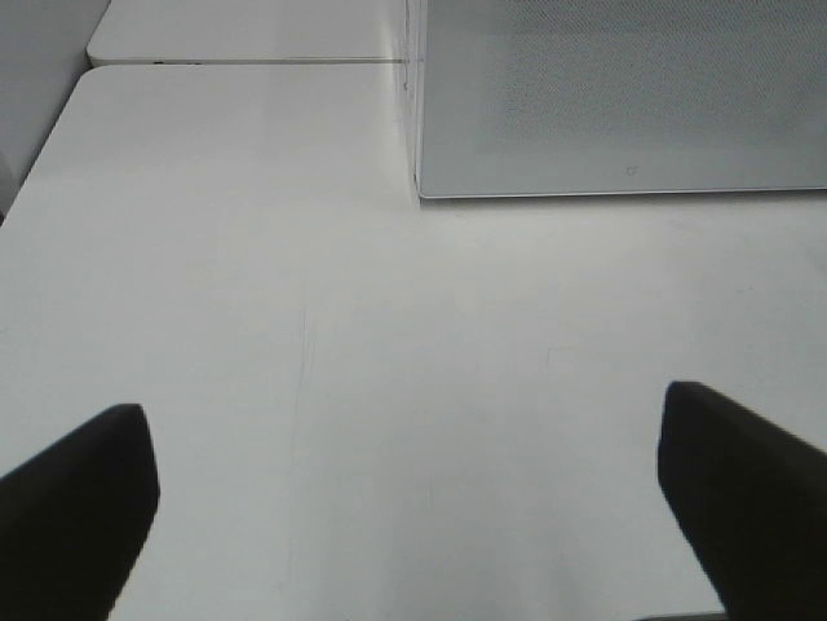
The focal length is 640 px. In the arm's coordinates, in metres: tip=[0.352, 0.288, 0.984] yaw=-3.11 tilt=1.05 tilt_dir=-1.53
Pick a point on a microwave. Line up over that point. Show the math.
Microwave: pixel (540, 97)
Where the gripper would land: below the picture
Gap right in the picture ≈ 0.099 m
Gap up in the picture ≈ 0.354 m
Picture right, in the arm's axes = (cos(yaw), sin(yaw)) = (cos(-3.11), sin(-3.11)) = (-1.000, -0.032)
Picture up, in the arm's axes = (-sin(yaw), cos(yaw)) = (0.032, -1.000)
Move = gap right * picture right + gap up * picture up = 0.099 * (-1.000, -0.032) + 0.354 * (0.032, -1.000) = (-0.088, -0.357) m
Target = tip + move = (0.352, 0.288) + (-0.088, -0.357) = (0.264, -0.069) m
Distance to move = sqrt((-0.088)^2 + (-0.357)^2) = 0.368 m
Lined up before the move (within 0.02 m)? 0.368 >= 0.02, so no
